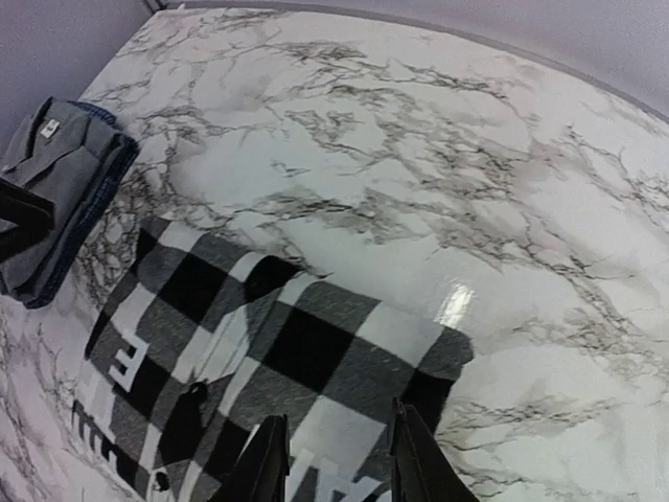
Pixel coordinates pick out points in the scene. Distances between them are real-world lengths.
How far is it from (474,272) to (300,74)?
0.824 feet

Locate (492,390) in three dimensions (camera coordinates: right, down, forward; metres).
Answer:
(0.107, 0.091, 0.201)

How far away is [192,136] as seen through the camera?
339 mm

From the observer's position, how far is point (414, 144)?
276mm

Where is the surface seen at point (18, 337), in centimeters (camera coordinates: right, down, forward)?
(-37.0, 10.7, 31.4)

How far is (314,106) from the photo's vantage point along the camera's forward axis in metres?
0.31

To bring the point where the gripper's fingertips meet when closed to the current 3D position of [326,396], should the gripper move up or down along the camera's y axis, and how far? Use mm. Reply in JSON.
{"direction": "down", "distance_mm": 26}

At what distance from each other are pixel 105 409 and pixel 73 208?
0.21 m

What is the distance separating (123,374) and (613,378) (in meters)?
0.33

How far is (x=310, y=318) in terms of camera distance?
19.9 cm

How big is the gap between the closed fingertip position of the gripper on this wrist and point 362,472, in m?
0.09

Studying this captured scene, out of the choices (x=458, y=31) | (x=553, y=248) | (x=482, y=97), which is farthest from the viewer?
(x=458, y=31)

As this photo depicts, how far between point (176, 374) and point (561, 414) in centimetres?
24.7

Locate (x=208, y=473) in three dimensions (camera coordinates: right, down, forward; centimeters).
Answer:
(-6.7, 12.7, 17.0)

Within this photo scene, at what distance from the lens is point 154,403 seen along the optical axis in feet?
0.63

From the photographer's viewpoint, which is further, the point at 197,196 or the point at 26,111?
the point at 26,111

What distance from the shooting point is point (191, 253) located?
23.4 centimetres

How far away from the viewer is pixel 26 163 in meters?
0.32

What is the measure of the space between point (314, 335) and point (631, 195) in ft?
0.89

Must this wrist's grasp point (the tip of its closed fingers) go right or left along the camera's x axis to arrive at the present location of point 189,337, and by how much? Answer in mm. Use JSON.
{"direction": "left", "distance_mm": 85}

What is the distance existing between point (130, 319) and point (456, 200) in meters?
0.25

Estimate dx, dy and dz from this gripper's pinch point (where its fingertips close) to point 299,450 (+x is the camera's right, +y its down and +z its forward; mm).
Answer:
(-15, 53, 73)

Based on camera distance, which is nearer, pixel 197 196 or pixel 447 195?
pixel 447 195

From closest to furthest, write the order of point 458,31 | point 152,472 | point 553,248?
1. point 152,472
2. point 553,248
3. point 458,31

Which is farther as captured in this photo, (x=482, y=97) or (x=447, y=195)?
(x=482, y=97)

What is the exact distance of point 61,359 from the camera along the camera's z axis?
11.27 inches

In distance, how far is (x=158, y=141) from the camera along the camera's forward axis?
35.1 centimetres
